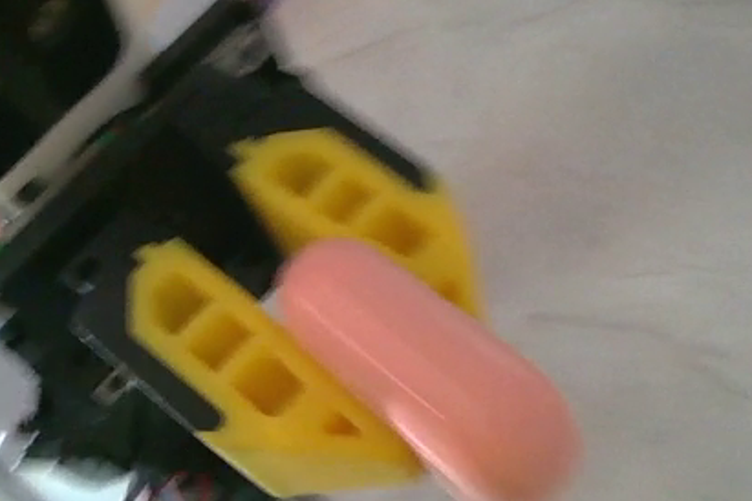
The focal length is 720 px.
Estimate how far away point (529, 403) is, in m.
0.11
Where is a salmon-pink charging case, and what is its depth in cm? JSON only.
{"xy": [474, 408], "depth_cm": 10.9}
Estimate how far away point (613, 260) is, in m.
0.37
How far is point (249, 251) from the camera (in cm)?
17.8
